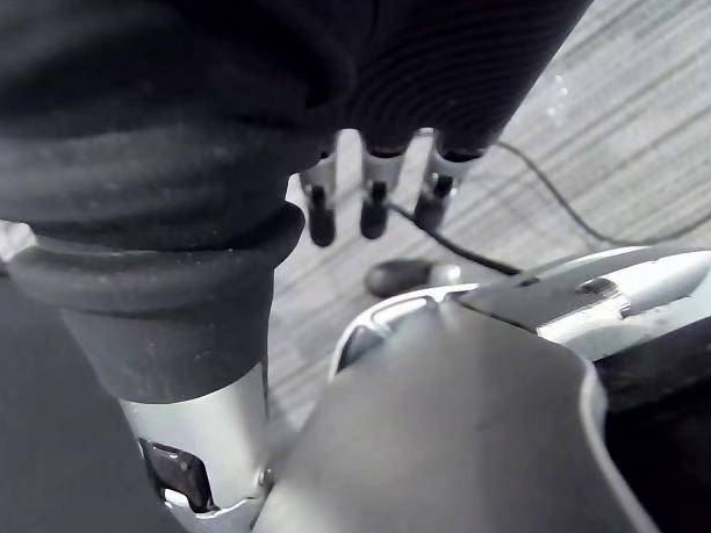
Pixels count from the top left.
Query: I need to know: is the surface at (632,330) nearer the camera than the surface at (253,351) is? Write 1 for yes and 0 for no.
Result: 0
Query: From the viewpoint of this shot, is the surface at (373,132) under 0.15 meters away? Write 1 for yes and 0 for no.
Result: 1
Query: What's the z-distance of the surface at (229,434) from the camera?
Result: Roughly 0.067 meters.
